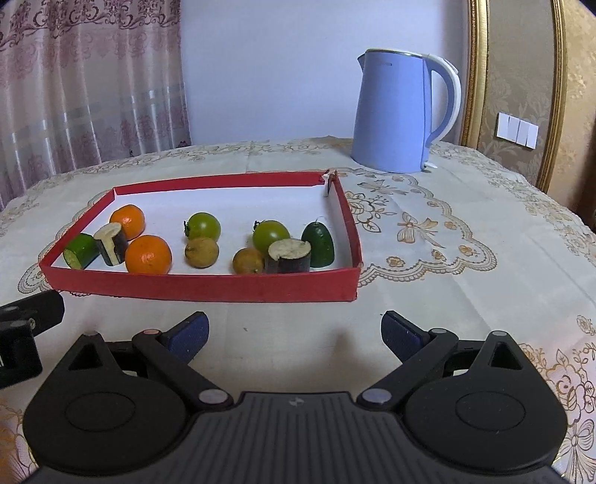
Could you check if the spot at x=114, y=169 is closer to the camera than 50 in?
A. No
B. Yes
B
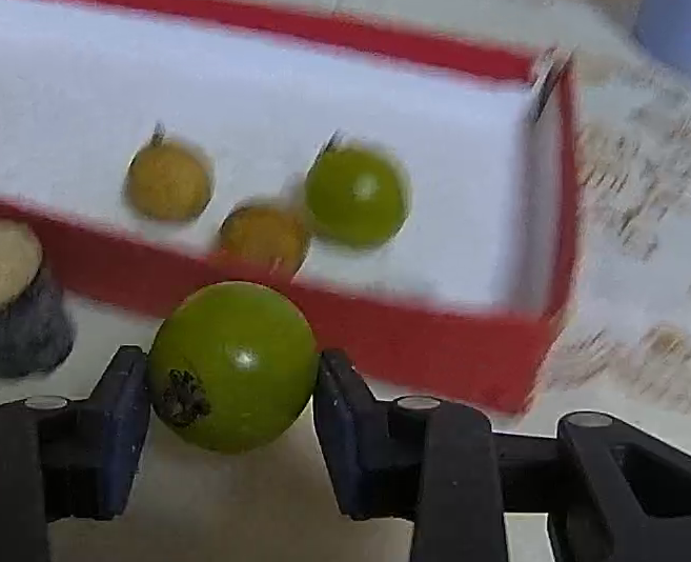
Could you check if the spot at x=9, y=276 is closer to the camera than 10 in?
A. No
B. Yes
B
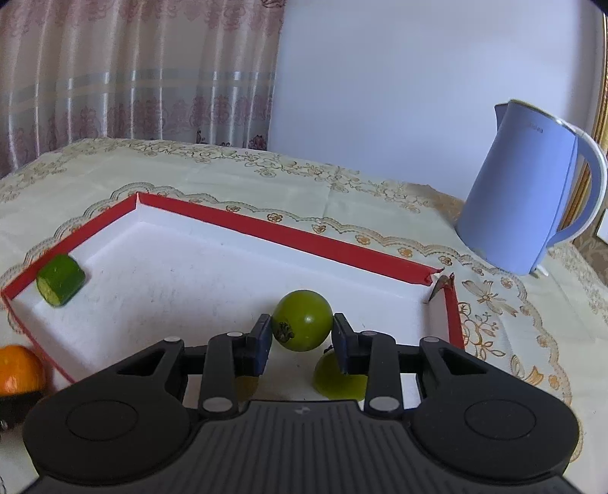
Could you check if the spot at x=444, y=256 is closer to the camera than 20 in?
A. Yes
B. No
A
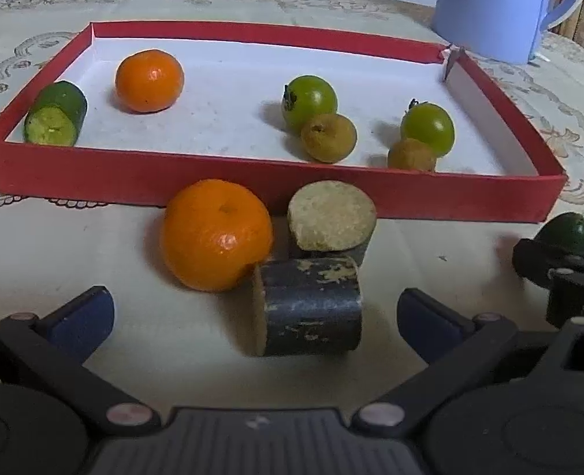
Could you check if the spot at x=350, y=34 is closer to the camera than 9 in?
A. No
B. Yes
A
